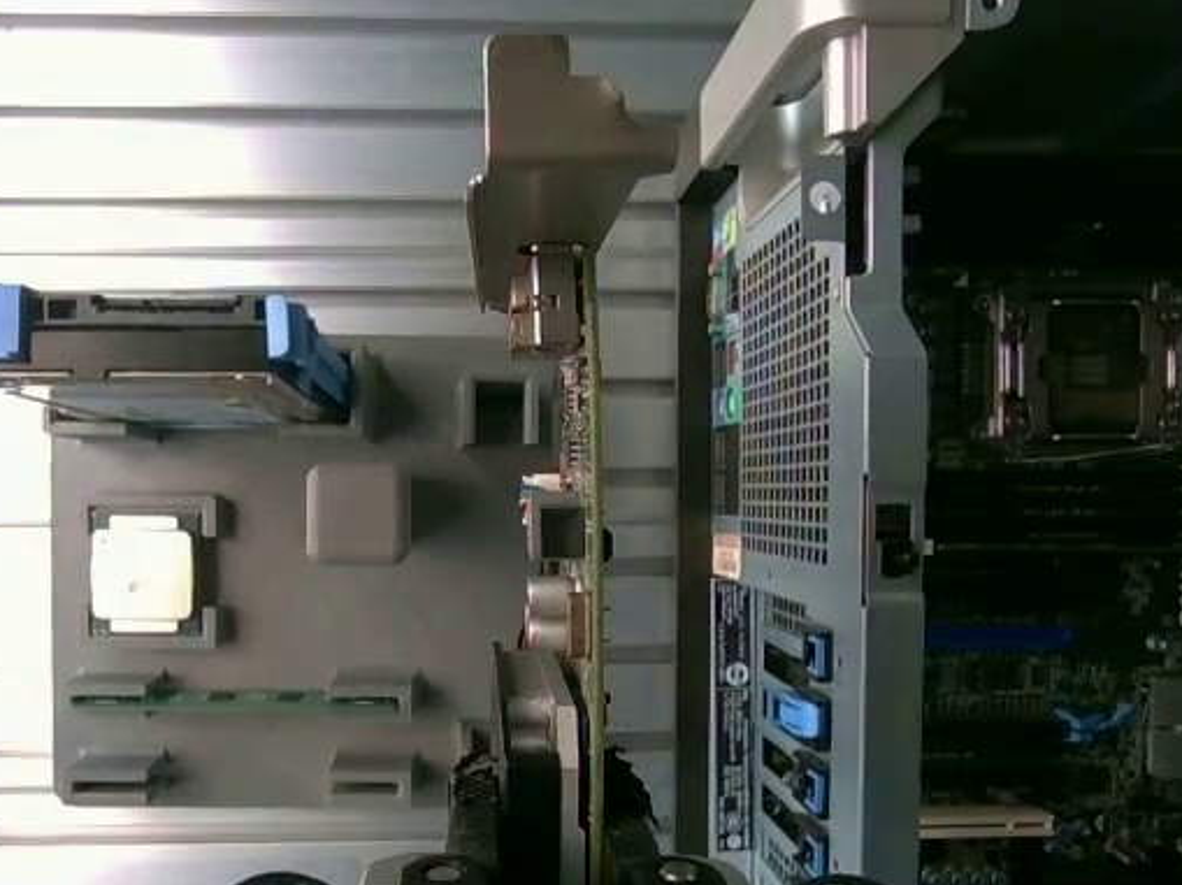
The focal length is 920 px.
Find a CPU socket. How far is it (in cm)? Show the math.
Pixel: (1085, 354)
Edges: (1084, 450), (1087, 281)
Apparent size = √((1087 − 1084)² + (450 − 281)²) = 169 px
True size ≈ 7.4 cm
Distance from the camera = focal length × true size ÷ apparent size = 920 × 7.4 ÷ 169 = 40.3 cm
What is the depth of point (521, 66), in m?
0.120
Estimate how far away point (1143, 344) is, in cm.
39.4
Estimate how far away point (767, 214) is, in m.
0.324
